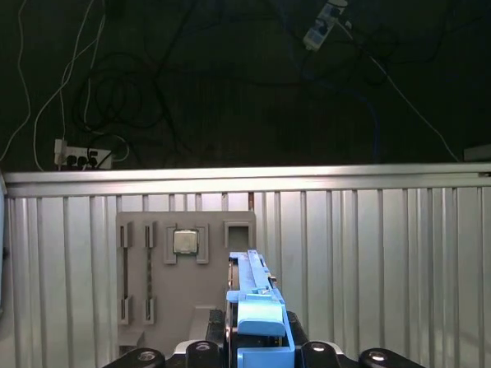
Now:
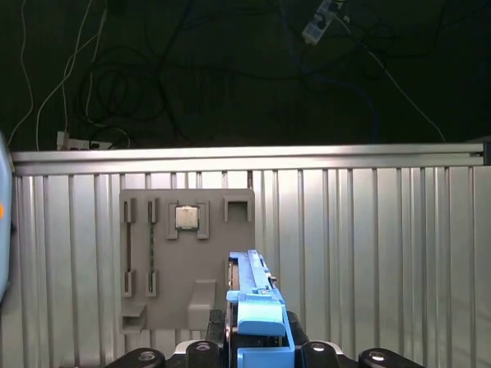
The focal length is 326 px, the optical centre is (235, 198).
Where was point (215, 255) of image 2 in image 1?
[215, 280]
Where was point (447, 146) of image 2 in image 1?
[455, 166]
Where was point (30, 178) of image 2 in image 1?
[23, 200]
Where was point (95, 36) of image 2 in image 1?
[94, 42]
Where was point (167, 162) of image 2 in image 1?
[165, 183]
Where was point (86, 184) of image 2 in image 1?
[82, 207]
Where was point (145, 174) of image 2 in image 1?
[143, 195]
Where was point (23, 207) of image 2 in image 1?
[16, 230]
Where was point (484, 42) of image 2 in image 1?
[487, 48]
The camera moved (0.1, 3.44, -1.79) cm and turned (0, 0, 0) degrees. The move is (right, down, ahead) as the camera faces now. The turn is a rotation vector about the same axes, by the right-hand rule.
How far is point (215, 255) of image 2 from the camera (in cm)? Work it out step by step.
Same point in image 1: (215, 280)
Lens distortion: small
Without the rotation = (215, 280) rotated by (0, 0, 0) degrees = (215, 280)
Parallax in y = 280 − 255 = 25 px
Pixels from centre = 280 − 198 = 82 px
Depth = (focal length × move down − pixels from centre × move ahead) / parallax = (326 × 3.44 − 82 × (-1.79)) / 25 = (1121.44 − (-146.78)) / 25 = 1268.22 / 25 = 50.7 cm
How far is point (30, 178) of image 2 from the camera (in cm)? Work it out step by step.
Same point in image 1: (23, 200)
Lens distortion: small
Without the rotation = (23, 200) rotated by (0, 0, 0) degrees = (23, 200)
Parallax in y = 200 − 178 = 22 px
Pixels from centre = 200 − 198 = 2 px
Depth = (focal length × move down − pixels from centre × move ahead) / parallax = (326 × 3.44 − 2 × (-1.79)) / 22 = (1121.44 − (-3.58)) / 22 = 1125.02 / 22 = 51.1 cm
